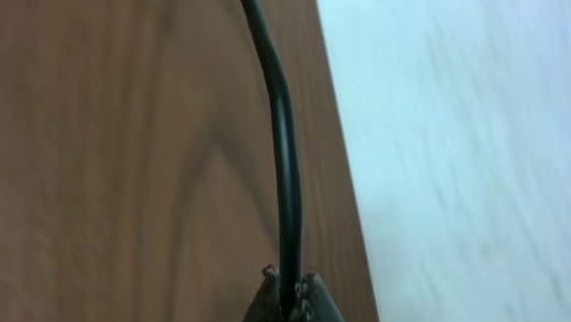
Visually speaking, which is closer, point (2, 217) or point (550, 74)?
point (2, 217)

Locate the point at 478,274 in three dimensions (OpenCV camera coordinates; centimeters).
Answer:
(10.1, 6.0, 19.8)

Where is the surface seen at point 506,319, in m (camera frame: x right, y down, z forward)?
(0.110, 0.078, 0.186)

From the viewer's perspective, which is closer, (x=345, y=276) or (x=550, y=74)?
(x=550, y=74)

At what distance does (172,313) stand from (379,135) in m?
0.166

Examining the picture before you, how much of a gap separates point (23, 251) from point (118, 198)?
0.139ft

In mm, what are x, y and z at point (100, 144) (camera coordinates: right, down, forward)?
(-87, -8, 179)

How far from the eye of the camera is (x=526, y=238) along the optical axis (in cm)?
18.2

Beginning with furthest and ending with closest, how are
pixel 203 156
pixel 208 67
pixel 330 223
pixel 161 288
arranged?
pixel 330 223, pixel 208 67, pixel 203 156, pixel 161 288

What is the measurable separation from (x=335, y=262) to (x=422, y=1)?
171 mm

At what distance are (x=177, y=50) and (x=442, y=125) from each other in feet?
0.520

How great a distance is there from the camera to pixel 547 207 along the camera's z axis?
17.6cm

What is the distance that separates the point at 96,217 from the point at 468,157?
0.620 ft

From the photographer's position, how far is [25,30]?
17.5 centimetres

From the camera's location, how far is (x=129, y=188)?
0.180 m

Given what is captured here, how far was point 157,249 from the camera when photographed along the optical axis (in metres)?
0.179

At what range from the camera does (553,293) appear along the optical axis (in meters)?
0.171

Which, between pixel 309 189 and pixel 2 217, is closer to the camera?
pixel 2 217

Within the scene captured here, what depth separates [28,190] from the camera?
0.510 ft

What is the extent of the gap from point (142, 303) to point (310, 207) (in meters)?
0.116

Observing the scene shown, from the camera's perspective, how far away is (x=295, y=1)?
0.302 metres

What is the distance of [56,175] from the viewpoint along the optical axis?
0.536 feet

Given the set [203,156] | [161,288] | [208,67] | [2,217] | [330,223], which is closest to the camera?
[2,217]
